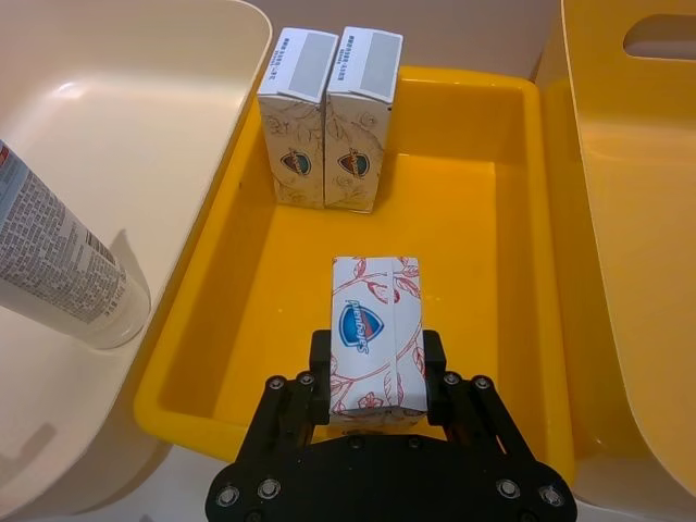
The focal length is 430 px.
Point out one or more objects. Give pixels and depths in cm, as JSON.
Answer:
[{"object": "carton", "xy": [375, 309], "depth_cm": 15.7}]

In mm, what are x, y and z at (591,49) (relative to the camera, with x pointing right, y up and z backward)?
(167, 146, -292)

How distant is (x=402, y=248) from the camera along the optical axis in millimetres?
294

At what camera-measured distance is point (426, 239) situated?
296 mm

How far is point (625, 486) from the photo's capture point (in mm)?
153

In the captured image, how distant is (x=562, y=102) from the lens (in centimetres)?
21.3

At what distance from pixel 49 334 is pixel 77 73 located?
0.820 feet

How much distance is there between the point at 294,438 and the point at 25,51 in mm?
416

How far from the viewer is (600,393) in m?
0.15

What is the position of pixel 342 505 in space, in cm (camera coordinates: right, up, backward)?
(-0.2, -6.1, -10.5)

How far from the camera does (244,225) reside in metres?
0.25

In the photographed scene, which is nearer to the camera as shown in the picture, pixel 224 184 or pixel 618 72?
pixel 224 184

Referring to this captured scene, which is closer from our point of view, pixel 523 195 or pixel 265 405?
pixel 265 405

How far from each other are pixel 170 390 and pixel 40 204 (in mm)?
106

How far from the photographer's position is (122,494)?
226mm

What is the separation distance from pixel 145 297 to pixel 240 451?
181 mm

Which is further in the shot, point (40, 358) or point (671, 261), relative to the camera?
point (671, 261)

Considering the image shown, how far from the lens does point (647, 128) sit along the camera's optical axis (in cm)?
33.2
